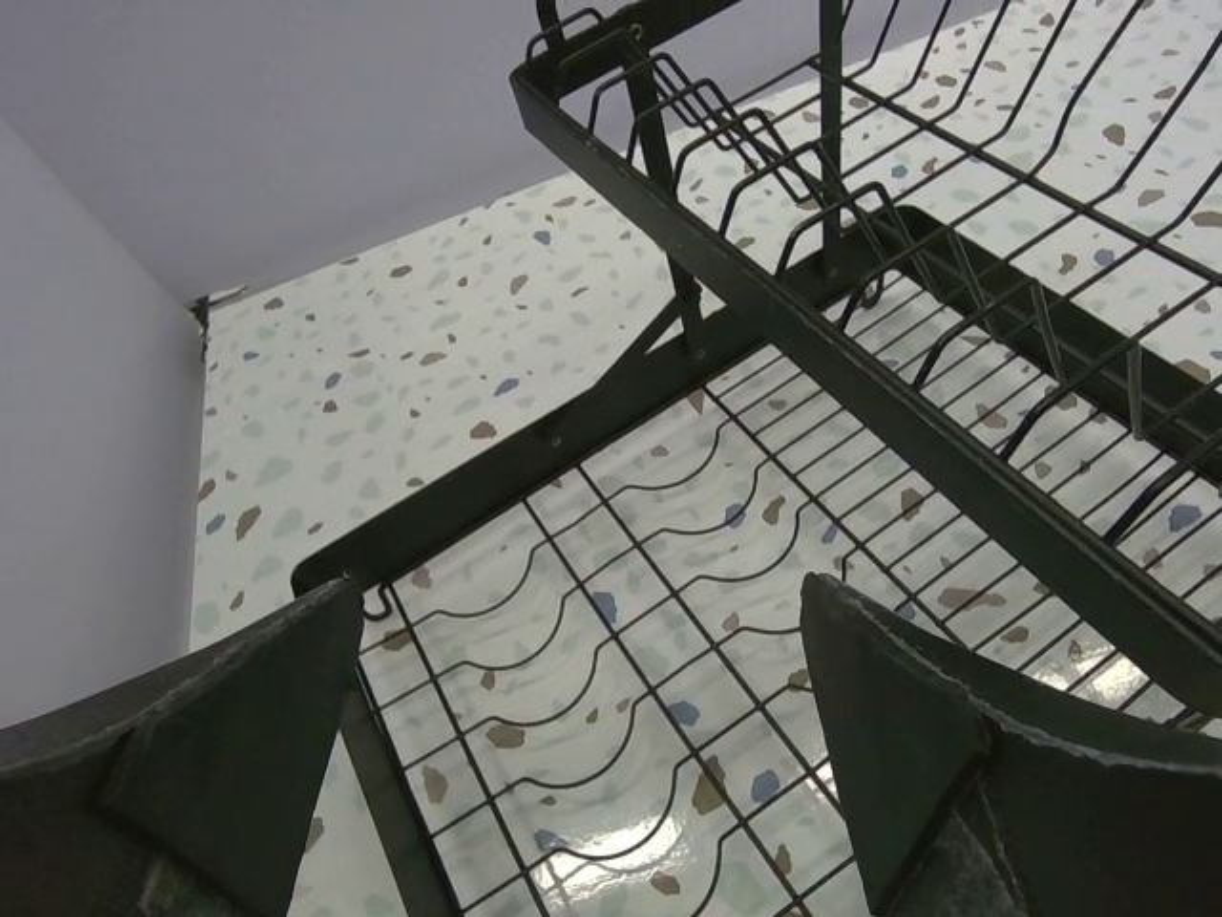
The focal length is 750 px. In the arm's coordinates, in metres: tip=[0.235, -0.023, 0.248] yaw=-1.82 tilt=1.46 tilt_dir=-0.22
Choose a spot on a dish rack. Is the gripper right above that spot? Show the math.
Dish rack: at (659, 516)
Spot straight below the gripper: (720, 810)
Error right in the image ~ -0.023 m
Error up in the image ~ 0.158 m
Image right, in the arm's axes = (cos(yaw), sin(yaw)) = (cos(-1.82), sin(-1.82)) = (-0.247, -0.969)
Image up, in the arm's axes = (-sin(yaw), cos(yaw)) = (0.969, -0.247)
Move = error right * image right + error up * image up = -0.023 * (-0.247, -0.969) + 0.158 * (0.969, -0.247) = (0.159, -0.017) m
Goal = tip + move = (0.235, -0.023) + (0.159, -0.017) = (0.394, -0.040) m
Length of the move = sqrt(0.159**2 + (-0.017)**2) = 0.160 m
Lined up (within 0.02 m)? 0.160 >= 0.02, so no
